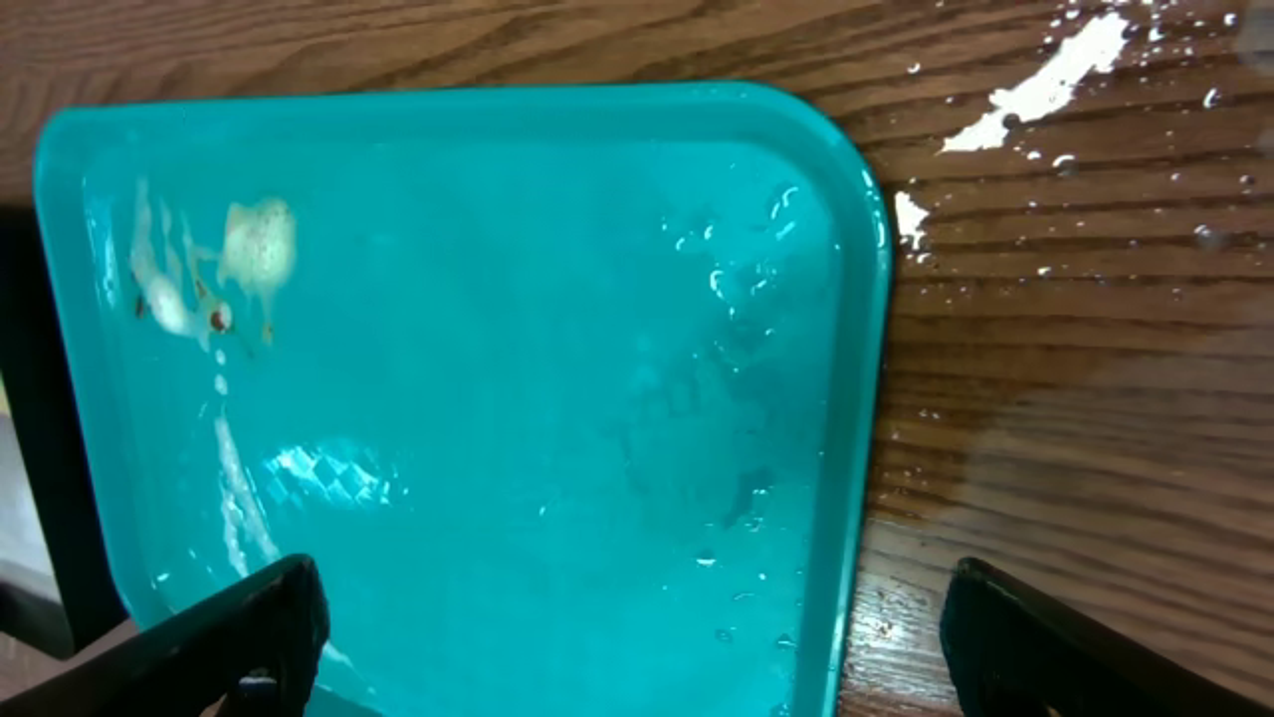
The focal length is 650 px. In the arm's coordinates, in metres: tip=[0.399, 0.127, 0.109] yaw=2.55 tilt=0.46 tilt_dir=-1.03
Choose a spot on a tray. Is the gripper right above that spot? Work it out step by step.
Tray: at (470, 319)
Spot straight below the gripper: (786, 391)
Gap right in the picture ≈ -0.119 m
Gap up in the picture ≈ 0.012 m
Picture right, in the arm's axes = (cos(yaw), sin(yaw)) = (cos(2.55), sin(2.55)) = (-0.830, 0.558)
Picture up, in the arm's axes = (-sin(yaw), cos(yaw)) = (-0.558, -0.830)
Move = gap right × picture right + gap up × picture up = -0.119 × (-0.830, 0.558) + 0.012 × (-0.558, -0.830) = (0.092, -0.076) m
Goal = tip + move = (0.399, 0.127) + (0.092, -0.076) = (0.491, 0.051) m
Length of the move = √(0.092² + (-0.076)²) = 0.119 m
Lined up (within 0.02 m)? 0.119 ≥ 0.02, so no
